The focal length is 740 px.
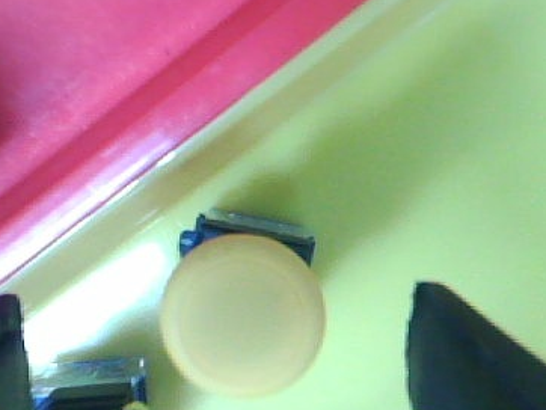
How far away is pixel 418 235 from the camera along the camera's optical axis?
0.24 m

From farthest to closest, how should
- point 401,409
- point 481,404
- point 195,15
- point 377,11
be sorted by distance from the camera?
point 401,409 → point 195,15 → point 377,11 → point 481,404

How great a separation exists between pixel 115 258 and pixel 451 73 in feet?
0.41

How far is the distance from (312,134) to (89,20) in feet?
0.27

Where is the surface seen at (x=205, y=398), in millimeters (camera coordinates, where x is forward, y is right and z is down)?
(251, -22, 64)

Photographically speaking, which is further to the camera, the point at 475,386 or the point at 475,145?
the point at 475,145

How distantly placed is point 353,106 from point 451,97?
31 millimetres

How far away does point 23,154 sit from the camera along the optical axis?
0.24m

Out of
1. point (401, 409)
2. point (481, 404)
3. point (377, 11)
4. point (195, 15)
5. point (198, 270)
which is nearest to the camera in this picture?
point (481, 404)

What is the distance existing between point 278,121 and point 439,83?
52 mm

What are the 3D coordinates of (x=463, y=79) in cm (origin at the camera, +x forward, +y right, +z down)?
(23.8, 6.0, -4.0)

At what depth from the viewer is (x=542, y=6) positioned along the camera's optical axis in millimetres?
235

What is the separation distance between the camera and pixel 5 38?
231 mm

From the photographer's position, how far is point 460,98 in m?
0.24

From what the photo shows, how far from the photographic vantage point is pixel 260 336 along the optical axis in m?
0.17

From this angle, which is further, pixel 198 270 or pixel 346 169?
pixel 346 169

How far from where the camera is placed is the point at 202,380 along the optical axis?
172 millimetres

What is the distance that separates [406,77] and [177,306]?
113 mm

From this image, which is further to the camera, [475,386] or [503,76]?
[503,76]

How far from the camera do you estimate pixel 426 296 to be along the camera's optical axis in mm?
114

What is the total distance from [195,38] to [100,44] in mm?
31

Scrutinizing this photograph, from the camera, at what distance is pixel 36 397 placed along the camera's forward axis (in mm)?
217

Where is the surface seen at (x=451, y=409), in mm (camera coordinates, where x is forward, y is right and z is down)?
(102, 23, 26)
